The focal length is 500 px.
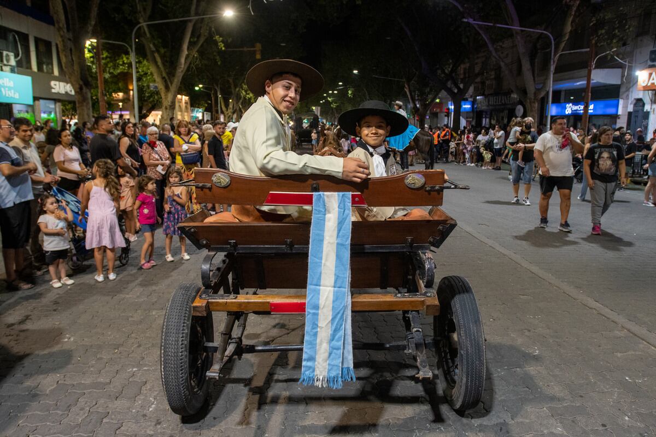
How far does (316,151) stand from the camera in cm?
1030

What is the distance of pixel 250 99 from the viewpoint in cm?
6231

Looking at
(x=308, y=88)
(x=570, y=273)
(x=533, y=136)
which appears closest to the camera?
(x=308, y=88)

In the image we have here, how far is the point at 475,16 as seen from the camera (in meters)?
25.5

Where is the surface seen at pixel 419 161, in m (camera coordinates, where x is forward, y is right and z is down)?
(27.38, 4.96, -3.08)

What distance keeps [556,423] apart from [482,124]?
151 ft

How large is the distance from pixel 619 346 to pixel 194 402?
3.62m

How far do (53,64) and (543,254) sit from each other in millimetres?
31575

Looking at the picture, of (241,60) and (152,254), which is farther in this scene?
(241,60)

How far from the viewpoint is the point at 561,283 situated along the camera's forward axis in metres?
6.14

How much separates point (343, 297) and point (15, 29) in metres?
28.9

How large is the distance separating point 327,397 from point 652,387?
2.39 m

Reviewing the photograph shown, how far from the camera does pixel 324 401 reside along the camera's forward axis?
3.53m

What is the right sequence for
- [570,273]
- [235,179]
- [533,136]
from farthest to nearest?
[533,136]
[570,273]
[235,179]

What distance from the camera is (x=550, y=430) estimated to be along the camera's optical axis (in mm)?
3150

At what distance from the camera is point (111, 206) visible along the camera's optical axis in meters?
6.49

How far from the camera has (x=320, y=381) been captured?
2.84 m

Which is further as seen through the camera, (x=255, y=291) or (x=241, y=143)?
(x=255, y=291)

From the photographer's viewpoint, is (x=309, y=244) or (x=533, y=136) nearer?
(x=309, y=244)

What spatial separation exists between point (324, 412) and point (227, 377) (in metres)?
0.93

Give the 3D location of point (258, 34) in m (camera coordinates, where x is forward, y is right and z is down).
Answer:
(38.09, -5.28, -13.94)

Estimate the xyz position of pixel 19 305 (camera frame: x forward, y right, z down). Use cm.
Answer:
(556, -341, 96)

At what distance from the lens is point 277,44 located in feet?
134
